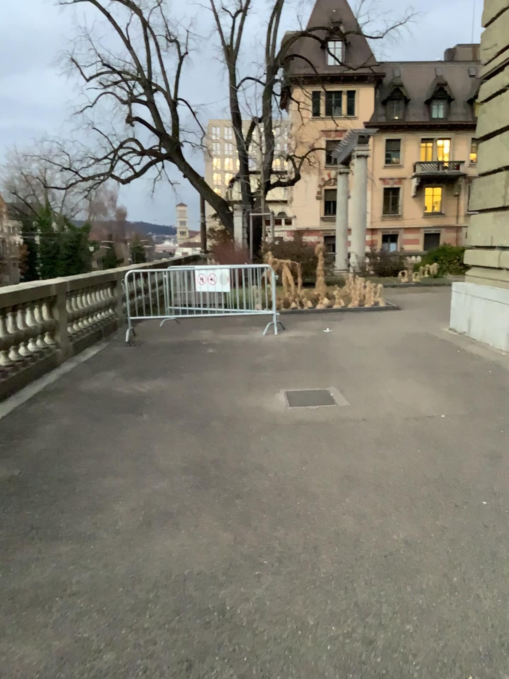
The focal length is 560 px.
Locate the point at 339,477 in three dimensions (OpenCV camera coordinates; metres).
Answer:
(0.54, 0.92, 3.55)

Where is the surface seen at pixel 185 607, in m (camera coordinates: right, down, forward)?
(-0.28, 1.14, 2.33)

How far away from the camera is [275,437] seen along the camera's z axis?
14.3 feet

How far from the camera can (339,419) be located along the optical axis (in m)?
4.72

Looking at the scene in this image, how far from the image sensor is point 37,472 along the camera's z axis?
3.85 m

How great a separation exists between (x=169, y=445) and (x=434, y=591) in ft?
7.83

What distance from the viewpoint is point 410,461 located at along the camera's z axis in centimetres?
374

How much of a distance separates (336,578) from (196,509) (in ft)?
3.30

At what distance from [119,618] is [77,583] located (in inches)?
14.0

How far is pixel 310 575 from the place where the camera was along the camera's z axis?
2.50 m

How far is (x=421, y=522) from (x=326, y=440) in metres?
1.37

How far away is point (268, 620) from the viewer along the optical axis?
7.29 ft

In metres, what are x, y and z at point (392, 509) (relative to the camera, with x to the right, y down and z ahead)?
(0.76, 0.97, 3.08)

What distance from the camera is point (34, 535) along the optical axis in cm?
298

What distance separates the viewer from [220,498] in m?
3.33

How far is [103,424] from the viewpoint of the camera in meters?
4.84
